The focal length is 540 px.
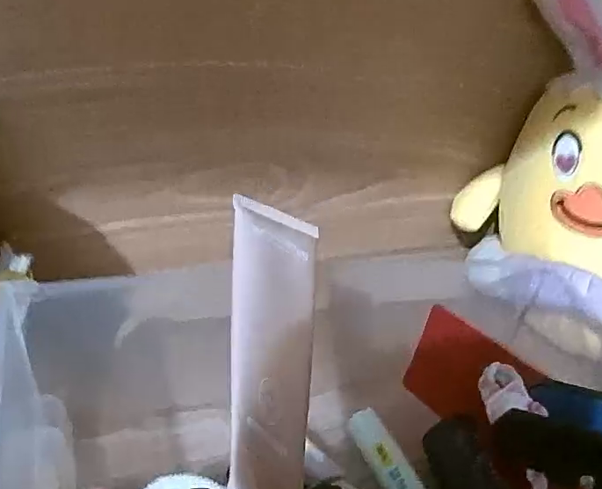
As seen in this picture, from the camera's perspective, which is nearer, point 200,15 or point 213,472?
point 213,472

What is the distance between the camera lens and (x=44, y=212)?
0.257m

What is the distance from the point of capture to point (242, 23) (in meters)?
0.255

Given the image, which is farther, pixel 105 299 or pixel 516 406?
pixel 105 299

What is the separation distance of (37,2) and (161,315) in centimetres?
15.4

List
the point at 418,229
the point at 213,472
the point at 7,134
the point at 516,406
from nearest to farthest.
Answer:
the point at 516,406 < the point at 213,472 < the point at 7,134 < the point at 418,229

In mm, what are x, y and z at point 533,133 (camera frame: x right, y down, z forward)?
(147, -77, 319)

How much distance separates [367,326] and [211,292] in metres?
0.077

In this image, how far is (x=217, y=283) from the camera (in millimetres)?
199

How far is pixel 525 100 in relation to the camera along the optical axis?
35.6 cm

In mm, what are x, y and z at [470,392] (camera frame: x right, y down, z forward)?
(79, 65, 234)

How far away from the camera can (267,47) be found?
26.8 cm

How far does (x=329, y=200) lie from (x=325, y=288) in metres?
0.129

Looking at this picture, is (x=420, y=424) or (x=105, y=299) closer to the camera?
(x=105, y=299)

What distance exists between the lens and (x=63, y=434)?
19.4 cm

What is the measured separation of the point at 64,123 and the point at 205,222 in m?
0.100

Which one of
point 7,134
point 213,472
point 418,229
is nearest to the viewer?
point 213,472

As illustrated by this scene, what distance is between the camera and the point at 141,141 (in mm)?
265

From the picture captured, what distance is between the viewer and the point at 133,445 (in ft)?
0.695

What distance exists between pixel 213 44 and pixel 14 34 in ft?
0.314

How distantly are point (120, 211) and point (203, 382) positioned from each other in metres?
0.109

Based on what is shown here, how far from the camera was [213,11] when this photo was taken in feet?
0.807

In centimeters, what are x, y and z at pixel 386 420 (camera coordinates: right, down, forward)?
(4.2, 8.3, 24.8)
